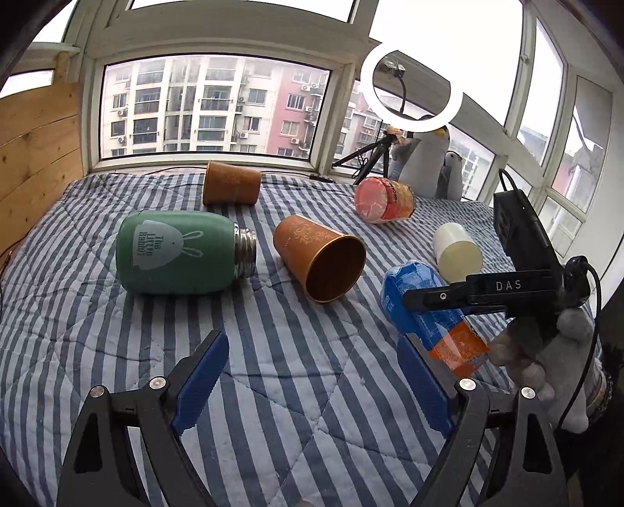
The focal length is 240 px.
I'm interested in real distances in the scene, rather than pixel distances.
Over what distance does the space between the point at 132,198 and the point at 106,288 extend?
0.219 m

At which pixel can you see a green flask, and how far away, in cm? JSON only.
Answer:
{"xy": [176, 254], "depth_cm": 16.3}

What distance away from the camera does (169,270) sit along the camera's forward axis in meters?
0.164

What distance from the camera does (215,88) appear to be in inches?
17.84

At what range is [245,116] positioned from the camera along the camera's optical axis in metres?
0.533

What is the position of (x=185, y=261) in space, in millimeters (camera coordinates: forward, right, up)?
(168, -99, 3)

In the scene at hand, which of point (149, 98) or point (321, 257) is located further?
point (149, 98)

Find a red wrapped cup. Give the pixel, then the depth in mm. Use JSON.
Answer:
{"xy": [384, 199], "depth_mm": 375}

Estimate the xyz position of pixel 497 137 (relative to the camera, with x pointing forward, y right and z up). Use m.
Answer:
(0.702, 0.808, 0.560)

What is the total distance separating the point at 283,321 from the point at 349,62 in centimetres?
62.8

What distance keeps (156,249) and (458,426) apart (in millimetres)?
203

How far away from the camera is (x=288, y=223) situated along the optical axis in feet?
0.828

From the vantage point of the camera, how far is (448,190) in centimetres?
72.4

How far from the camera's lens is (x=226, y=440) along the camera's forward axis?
0.370ft

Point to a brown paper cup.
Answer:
(320, 257)

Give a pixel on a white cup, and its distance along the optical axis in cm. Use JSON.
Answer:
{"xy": [456, 254], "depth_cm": 30.3}

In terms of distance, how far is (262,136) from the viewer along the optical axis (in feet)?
1.926

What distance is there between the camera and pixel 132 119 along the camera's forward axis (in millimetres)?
411

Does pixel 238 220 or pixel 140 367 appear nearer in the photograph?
pixel 140 367

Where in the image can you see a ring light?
(412, 90)

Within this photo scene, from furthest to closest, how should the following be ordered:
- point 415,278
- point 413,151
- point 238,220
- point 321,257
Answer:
1. point 413,151
2. point 238,220
3. point 321,257
4. point 415,278

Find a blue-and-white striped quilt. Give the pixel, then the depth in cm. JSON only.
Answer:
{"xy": [273, 390], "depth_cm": 15.1}

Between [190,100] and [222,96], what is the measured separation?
0.277 feet
